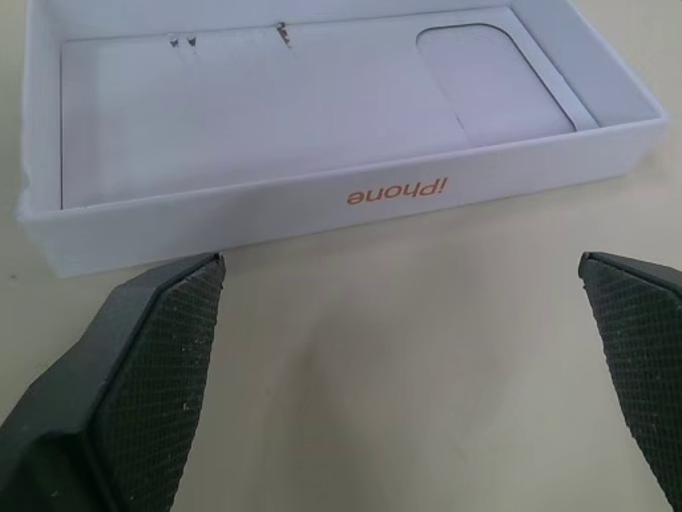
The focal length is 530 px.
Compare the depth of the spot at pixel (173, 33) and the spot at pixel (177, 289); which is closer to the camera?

the spot at pixel (177, 289)

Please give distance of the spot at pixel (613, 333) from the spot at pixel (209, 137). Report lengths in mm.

132 mm

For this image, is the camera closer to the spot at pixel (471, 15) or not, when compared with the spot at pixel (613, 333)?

nope

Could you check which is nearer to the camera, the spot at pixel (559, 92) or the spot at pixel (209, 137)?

the spot at pixel (209, 137)

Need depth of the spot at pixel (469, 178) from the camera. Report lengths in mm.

153 mm

